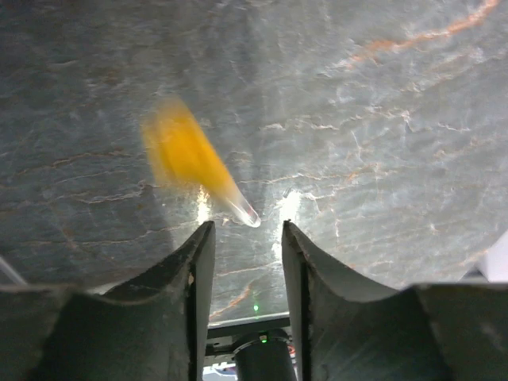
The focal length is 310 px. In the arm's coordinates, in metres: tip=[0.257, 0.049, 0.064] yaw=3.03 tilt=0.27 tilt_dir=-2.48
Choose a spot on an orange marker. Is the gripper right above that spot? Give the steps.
Orange marker: at (182, 156)
Spot straight below the gripper: (229, 163)
Offset right in the picture ≈ -0.027 m
Offset up in the picture ≈ 0.009 m
Picture right, in the arm's axes = (cos(yaw), sin(yaw)) = (cos(3.03), sin(3.03)) = (-0.994, 0.111)
Picture up, in the arm's axes = (-sin(yaw), cos(yaw)) = (-0.111, -0.994)
Move = offset right × picture right + offset up × picture up = -0.027 × (-0.994, 0.111) + 0.009 × (-0.111, -0.994) = (0.026, -0.012) m
New position = tip + move = (0.257, 0.049) + (0.026, -0.012) = (0.283, 0.037) m
Length of the move = √(0.026² + (-0.012)²) = 0.029 m
Lined up (within 0.02 m)? 0.029 ≥ 0.02, so no
